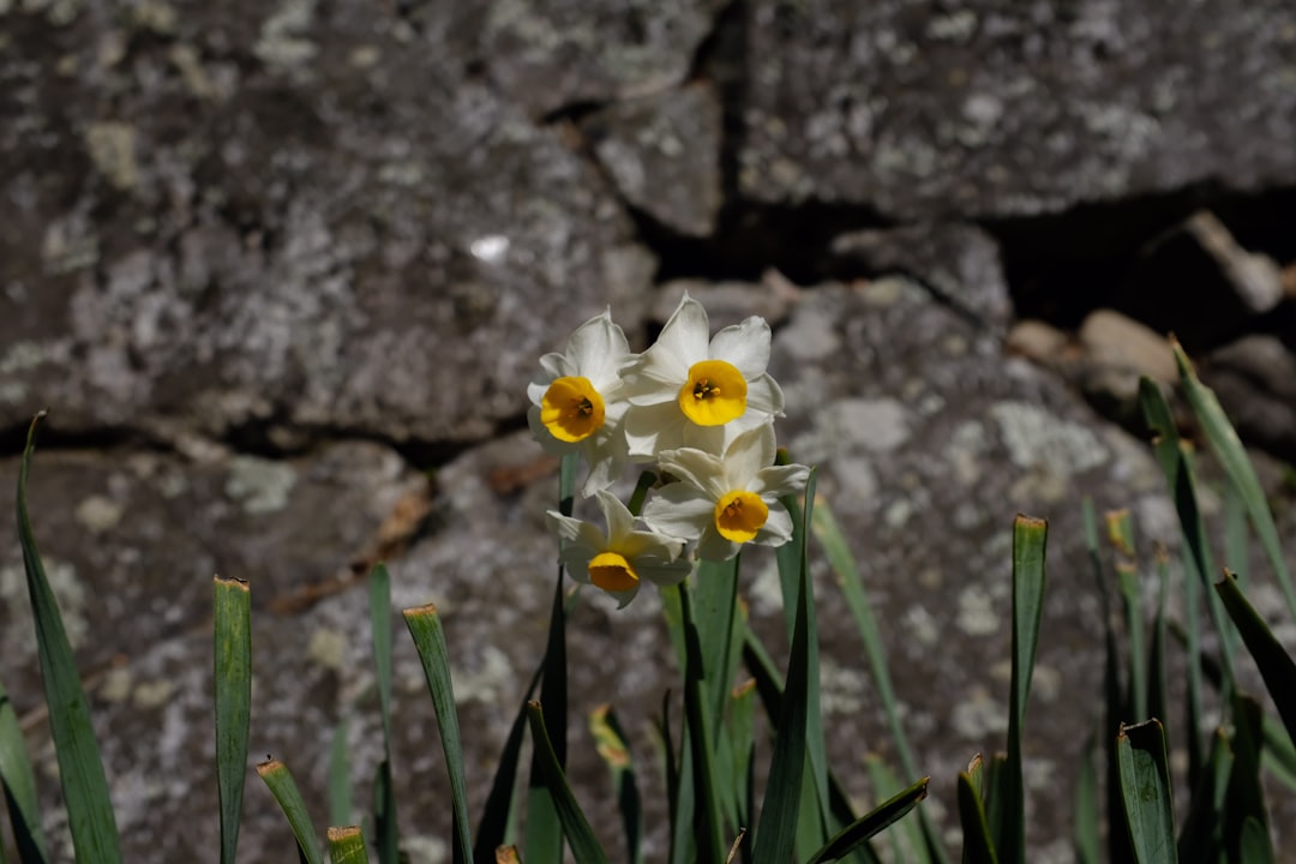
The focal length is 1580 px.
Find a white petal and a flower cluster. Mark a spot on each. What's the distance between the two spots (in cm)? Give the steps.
White petal: pixel (683, 339), depth ≈ 33.8 cm
Flower cluster: pixel (673, 432), depth ≈ 33.8 cm
Difference in the image plane ≈ 2.0 cm
Depth difference = 33.8 − 33.8 = 0.0 cm
Distance = √(difference in the image plane² + depth difference²) = √(2.0² + 0.0²) = 2.0 cm
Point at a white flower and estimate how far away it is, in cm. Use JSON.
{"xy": [585, 401], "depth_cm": 33.8}
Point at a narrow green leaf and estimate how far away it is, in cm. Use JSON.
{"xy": [1188, 521], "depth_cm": 41.2}
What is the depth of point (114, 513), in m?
0.602
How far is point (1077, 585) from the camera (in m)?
0.594
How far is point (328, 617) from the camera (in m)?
0.582
